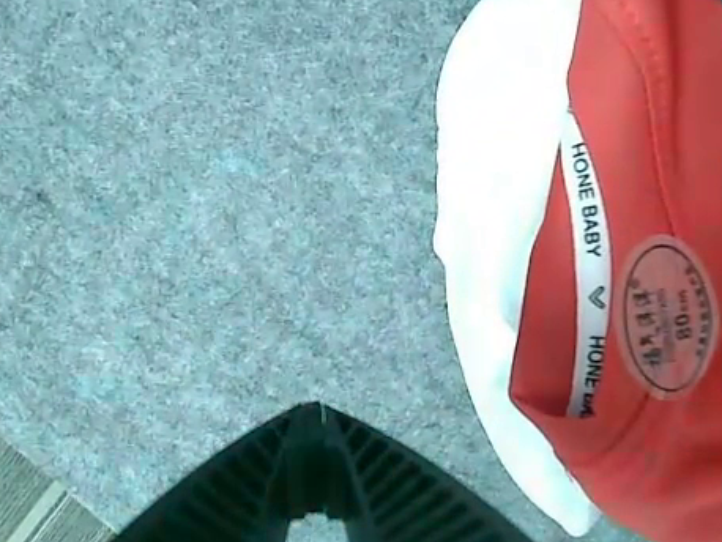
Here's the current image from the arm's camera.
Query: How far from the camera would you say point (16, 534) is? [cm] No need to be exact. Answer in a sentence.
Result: In camera coordinates, point (16, 534) has a depth of 101 centimeters.
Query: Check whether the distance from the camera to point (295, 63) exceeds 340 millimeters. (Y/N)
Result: N
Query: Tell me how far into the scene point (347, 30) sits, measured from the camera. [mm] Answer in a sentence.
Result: The range from the camera to point (347, 30) is 218 millimeters.
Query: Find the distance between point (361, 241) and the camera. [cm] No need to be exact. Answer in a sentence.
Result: Point (361, 241) appears at a camera distance of 22 centimeters.
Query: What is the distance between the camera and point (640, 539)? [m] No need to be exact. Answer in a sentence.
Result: The depth of point (640, 539) is 0.22 meters.
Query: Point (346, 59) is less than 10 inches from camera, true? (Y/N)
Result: Y
